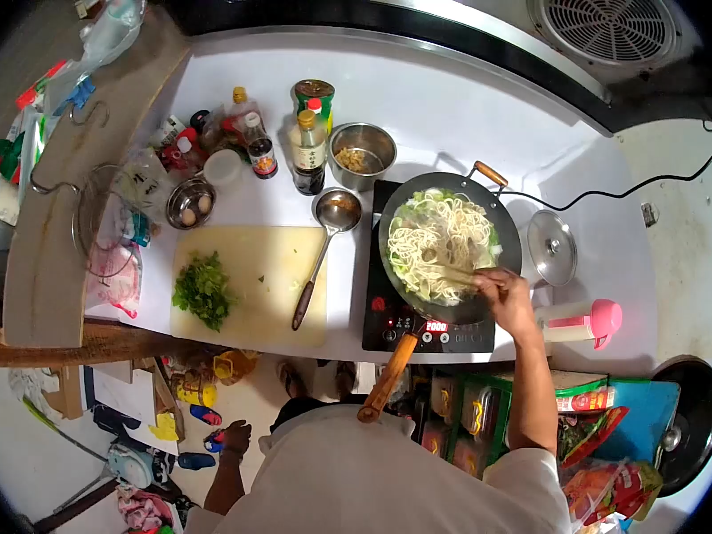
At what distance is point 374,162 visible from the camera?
769 mm

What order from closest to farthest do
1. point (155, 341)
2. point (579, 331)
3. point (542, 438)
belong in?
point (542, 438) < point (579, 331) < point (155, 341)

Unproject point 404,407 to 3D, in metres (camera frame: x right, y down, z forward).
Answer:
(0.233, 0.671, 1.171)

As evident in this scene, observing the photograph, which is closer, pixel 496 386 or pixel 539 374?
pixel 539 374

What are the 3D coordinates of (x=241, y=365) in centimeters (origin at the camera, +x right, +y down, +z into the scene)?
(-55.3, 47.8, 118.0)

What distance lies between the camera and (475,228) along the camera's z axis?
2.000ft

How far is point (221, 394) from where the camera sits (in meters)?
1.233

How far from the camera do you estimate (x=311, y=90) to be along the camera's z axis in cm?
53.5

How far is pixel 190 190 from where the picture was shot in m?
0.648

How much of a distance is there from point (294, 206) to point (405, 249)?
32.5 cm

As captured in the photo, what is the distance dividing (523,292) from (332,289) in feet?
1.440

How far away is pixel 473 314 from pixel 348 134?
54.0 cm

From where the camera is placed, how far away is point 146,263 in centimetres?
61.3

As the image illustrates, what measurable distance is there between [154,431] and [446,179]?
168.0cm

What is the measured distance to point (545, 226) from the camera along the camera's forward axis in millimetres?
661

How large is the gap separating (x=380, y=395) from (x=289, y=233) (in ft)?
1.456

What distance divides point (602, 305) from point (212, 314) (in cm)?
92.5

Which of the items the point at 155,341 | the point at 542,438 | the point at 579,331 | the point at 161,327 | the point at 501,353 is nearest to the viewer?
the point at 542,438

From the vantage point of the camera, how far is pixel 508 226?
0.579m

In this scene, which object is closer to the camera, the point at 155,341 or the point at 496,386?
the point at 496,386

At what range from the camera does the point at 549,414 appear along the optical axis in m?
0.301

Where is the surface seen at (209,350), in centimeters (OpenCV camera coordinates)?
(-65.3, 37.4, 105.1)

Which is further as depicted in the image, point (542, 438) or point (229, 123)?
point (229, 123)
